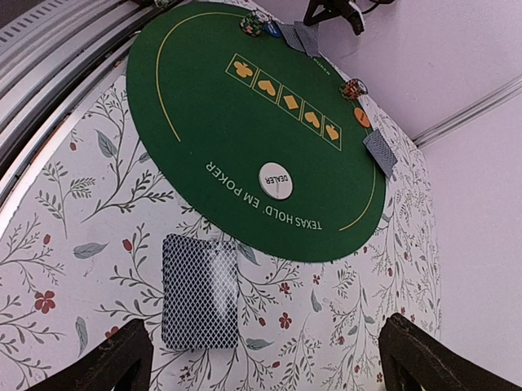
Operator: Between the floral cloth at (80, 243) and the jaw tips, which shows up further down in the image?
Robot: The jaw tips.
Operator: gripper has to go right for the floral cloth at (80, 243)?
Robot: no
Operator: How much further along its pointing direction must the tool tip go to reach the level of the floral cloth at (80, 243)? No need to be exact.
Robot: Roughly 9 centimetres.
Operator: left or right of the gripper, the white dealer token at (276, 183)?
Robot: Right.
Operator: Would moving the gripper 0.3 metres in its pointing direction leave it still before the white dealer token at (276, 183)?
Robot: no
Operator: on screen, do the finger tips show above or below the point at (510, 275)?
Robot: Below.
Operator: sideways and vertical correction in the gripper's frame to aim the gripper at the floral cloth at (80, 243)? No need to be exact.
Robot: Left by 15 centimetres, down by 3 centimetres.
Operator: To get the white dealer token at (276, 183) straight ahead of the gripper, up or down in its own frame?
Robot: Down.
